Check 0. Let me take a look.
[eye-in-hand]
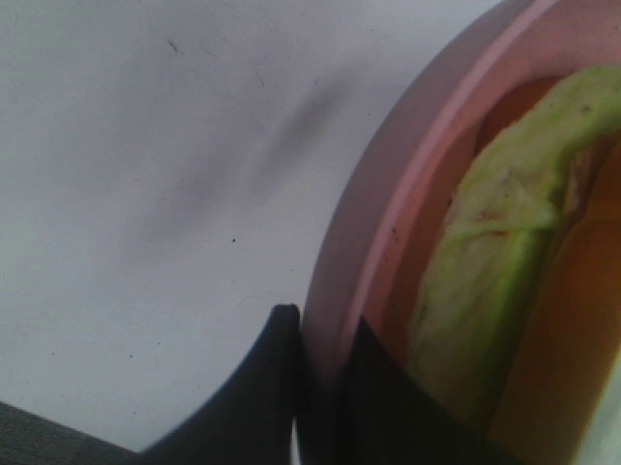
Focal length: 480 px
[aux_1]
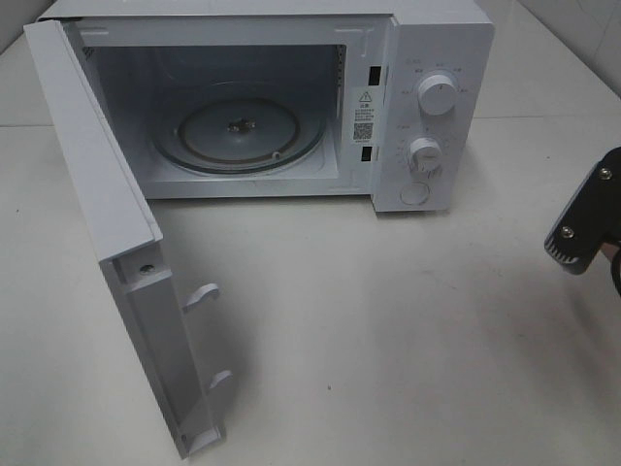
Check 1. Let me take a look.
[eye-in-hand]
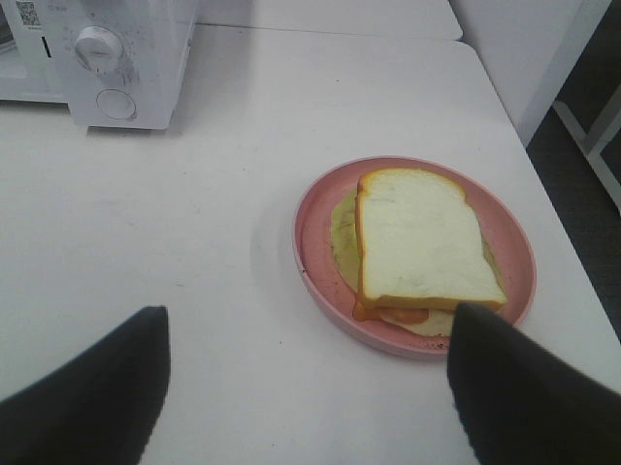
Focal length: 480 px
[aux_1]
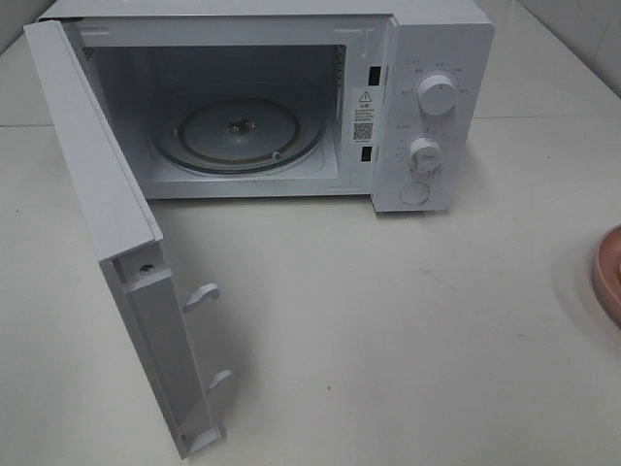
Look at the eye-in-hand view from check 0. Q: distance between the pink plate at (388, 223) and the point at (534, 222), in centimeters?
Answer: 4.5 centimetres.
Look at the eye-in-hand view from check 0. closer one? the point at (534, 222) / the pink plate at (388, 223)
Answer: The pink plate at (388, 223).
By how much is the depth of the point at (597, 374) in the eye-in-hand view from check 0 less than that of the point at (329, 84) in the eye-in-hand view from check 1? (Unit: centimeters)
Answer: 52.8 centimetres.
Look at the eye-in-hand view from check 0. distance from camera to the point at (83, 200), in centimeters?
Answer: 21.1 centimetres.
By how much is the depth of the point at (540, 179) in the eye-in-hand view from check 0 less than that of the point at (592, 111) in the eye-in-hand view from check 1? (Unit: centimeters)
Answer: 177.8 centimetres.
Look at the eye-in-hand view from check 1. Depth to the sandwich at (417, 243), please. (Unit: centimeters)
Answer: 38.6 centimetres.
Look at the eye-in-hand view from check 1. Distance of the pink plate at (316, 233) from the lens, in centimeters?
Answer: 43.6 centimetres.
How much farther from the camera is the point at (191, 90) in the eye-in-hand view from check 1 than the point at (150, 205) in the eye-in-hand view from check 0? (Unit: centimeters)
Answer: 35.9 centimetres.
